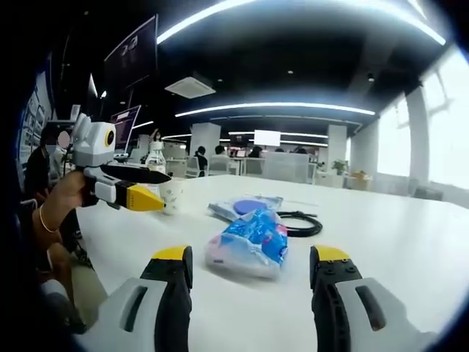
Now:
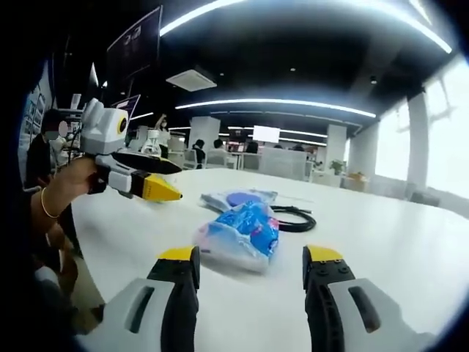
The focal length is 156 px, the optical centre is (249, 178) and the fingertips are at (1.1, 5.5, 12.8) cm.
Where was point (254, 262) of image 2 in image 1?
[266, 269]
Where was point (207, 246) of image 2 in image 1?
[219, 256]
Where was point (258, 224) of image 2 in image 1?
[268, 233]
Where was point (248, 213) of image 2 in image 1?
[258, 222]
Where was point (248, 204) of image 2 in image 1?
[257, 213]
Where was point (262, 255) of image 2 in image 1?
[273, 262]
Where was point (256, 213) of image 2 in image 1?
[265, 221]
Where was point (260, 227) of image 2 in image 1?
[270, 236]
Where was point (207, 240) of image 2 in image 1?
[219, 251]
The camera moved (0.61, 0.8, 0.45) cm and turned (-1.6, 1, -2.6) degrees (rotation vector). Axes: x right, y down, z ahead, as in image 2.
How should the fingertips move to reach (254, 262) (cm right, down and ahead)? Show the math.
Match in image 1: (266, 269)
Lens distortion: too large to triangulate
Estimated depth ≈ 15.1 cm
Right of the camera ≈ 0.5 cm
Down from the camera ≈ 9.1 cm
From the fingertips = (right, down, depth) − fingertips = (0.5, 9.1, 15.1) − (1.1, 5.5, 12.8) = (-0.6, 3.6, 2.3) cm
Between the fingers? no
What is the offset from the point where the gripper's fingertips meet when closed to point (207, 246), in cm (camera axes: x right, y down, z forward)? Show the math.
Match in image 1: (219, 256)
Lens distortion: small
Without the rotation = (219, 256) rotated by (1.6, -1, 2.6) degrees = (213, 249)
Disparity in x = 213 − 207 = 6 px, too small to triangulate
Estimated depth ≈ 16.2 cm
Right of the camera ≈ -4.9 cm
Down from the camera ≈ 7.8 cm
From the fingertips = (right, down, depth) − fingertips = (-4.9, 7.8, 16.2) − (1.1, 5.5, 12.8) = (-6.0, 2.3, 3.4) cm
Between the fingers? no
